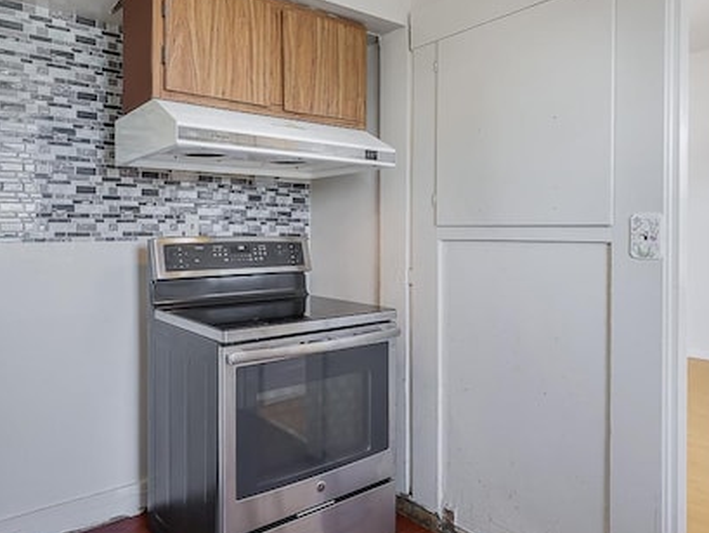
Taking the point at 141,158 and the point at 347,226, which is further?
the point at 347,226

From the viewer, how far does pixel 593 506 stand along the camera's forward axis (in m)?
1.81

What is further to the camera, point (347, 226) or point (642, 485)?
point (347, 226)

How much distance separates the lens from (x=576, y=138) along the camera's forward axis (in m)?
1.78

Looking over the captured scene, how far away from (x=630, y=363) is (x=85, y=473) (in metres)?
2.02

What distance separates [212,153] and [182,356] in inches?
28.5

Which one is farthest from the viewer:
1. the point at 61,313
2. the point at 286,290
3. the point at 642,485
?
the point at 286,290

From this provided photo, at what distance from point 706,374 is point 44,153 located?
16.7 ft

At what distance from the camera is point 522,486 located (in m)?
2.00

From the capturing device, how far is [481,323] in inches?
81.9

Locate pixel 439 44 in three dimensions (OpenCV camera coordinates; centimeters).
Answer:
(33, -90, 215)

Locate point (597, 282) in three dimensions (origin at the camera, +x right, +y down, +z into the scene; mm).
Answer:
(750, 44, 1772)

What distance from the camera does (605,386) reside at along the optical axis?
1.77 m

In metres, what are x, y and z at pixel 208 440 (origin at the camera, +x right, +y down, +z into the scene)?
(-0.47, 0.55, 1.69)

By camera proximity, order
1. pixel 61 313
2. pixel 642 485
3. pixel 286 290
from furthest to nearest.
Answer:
1. pixel 286 290
2. pixel 61 313
3. pixel 642 485

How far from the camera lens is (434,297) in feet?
7.29

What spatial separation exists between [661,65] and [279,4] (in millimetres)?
1280

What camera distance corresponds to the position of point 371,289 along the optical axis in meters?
2.49

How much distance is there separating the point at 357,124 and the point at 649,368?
136cm

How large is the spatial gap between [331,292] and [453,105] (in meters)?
1.08

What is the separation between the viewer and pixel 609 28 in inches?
66.5

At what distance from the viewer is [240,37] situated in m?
1.85

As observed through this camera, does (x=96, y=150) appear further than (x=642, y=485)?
Yes
